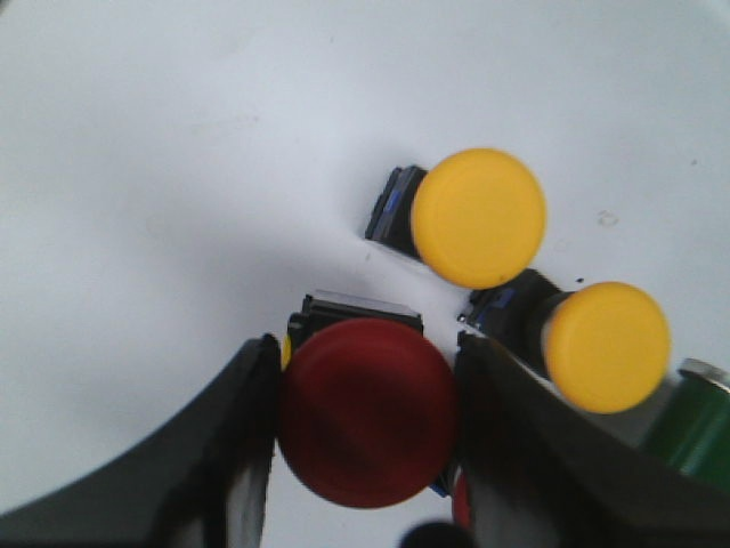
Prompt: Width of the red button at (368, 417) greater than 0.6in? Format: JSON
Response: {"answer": true}

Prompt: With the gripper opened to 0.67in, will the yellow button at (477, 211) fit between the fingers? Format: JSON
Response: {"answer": false}

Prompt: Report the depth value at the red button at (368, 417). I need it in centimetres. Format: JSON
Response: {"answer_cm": 11.2}

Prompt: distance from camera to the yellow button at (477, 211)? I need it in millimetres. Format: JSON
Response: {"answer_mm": 152}

